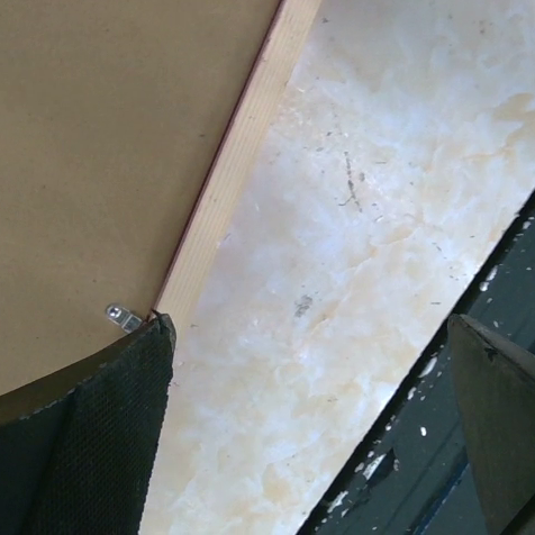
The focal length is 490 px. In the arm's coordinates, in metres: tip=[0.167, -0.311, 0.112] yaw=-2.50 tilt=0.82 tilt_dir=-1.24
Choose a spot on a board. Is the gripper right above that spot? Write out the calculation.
Board: pixel (20, 164)
Spot straight below the gripper: (251, 284)
Gap right in the image ≈ -0.098 m
Gap up in the image ≈ 0.056 m
Image right, in the arm's axes = (cos(yaw), sin(yaw)) = (cos(-2.50), sin(-2.50)) = (-0.801, -0.598)
Image up, in the arm's axes = (-sin(yaw), cos(yaw)) = (0.598, -0.801)
Move = gap right × image right + gap up × image up = -0.098 × (-0.801, -0.598) + 0.056 × (0.598, -0.801) = (0.112, 0.014) m
New position = tip + move = (0.167, -0.311) + (0.112, 0.014) = (0.279, -0.297) m
Distance to move = √(0.112² + 0.014²) = 0.113 m
Lined up (within 0.02 m)? 0.113 ≥ 0.02, so no
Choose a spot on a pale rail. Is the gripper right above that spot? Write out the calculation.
Pale rail: pixel (238, 164)
Spot straight below the gripper: (251, 284)
Gap right in the image ≈ -0.006 m
Gap up in the image ≈ 0.058 m
Image right, in the arm's axes = (cos(yaw), sin(yaw)) = (cos(-2.50), sin(-2.50)) = (-0.801, -0.598)
Image up, in the arm's axes = (-sin(yaw), cos(yaw)) = (0.598, -0.801)
Move = gap right × image right + gap up × image up = -0.006 × (-0.801, -0.598) + 0.058 × (0.598, -0.801) = (0.039, -0.043) m
New position = tip + move = (0.167, -0.311) + (0.039, -0.043) = (0.206, -0.354) m
Distance to move = √(0.039² + (-0.043)²) = 0.058 m
Lined up (within 0.02 m)? 0.058 ≥ 0.02, so no
